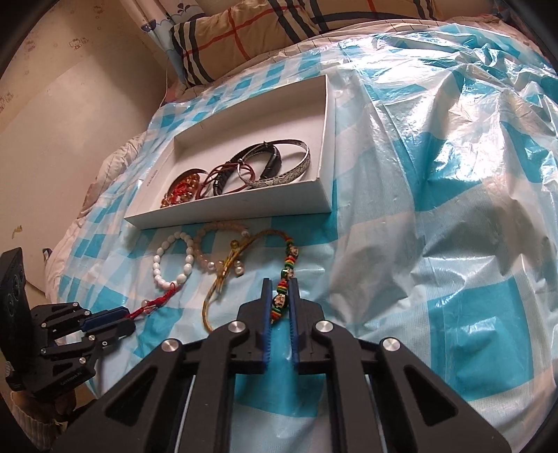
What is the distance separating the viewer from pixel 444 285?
0.265 feet

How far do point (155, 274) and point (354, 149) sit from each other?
21.6cm

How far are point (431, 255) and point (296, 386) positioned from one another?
0.315 feet

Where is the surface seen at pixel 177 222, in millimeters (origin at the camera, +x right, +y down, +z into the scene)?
(-115, -12, 221)

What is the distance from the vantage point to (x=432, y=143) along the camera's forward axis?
111 mm

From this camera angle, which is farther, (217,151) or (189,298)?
(217,151)

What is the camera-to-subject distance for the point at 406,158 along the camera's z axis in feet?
0.38

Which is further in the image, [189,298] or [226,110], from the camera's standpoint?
[226,110]

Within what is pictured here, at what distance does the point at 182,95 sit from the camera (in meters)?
0.79

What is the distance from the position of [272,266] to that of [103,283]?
24.4 cm

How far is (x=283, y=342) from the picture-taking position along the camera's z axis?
10.1 cm

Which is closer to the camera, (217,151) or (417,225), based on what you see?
(417,225)

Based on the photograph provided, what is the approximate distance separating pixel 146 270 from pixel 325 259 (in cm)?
19.8

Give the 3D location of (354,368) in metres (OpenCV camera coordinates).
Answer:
(0.023, 0.042, 0.054)

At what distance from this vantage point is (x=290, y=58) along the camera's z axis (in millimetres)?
502

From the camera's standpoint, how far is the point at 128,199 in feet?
1.19

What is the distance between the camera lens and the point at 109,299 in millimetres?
190
